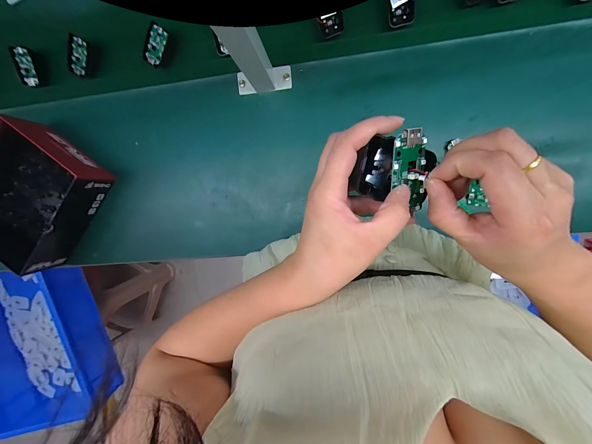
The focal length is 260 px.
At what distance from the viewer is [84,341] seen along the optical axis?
0.865m

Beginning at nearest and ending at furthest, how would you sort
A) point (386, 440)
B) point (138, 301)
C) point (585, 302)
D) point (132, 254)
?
point (386, 440) < point (585, 302) < point (132, 254) < point (138, 301)

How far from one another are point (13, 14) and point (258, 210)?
652 mm

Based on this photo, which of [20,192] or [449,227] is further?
[20,192]

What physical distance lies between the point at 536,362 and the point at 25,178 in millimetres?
837

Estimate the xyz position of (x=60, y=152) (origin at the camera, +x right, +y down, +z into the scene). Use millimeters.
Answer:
(-443, -131, 495)

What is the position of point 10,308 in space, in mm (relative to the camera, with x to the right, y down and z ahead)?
(-1061, 323, 976)

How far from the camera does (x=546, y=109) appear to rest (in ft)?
1.430

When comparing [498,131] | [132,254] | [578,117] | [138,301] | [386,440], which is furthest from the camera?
[138,301]

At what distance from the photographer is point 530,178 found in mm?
149

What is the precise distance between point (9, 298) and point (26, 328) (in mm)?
136

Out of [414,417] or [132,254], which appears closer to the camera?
[414,417]

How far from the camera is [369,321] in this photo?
16.7 cm

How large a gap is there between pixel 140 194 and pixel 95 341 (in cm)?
67.7

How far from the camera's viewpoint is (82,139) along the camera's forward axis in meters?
0.553

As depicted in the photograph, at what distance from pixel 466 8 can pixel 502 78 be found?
135 millimetres

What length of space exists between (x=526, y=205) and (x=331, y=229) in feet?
0.358

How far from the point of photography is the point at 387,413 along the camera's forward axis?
126 mm

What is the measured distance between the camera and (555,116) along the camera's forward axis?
1.435ft

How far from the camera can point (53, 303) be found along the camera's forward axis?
82.6 cm

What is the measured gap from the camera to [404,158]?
0.190 meters

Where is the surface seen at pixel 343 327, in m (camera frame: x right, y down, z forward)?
(0.030, 0.067, 0.166)

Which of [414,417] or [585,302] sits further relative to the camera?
[585,302]
